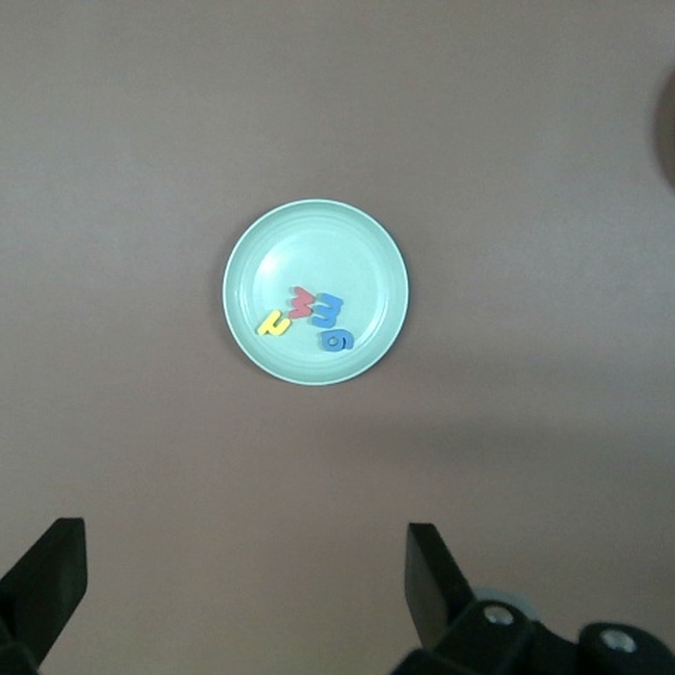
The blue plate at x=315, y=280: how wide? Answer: About 19.8 cm across.
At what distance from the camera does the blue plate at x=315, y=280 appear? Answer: Around 60.7 cm.
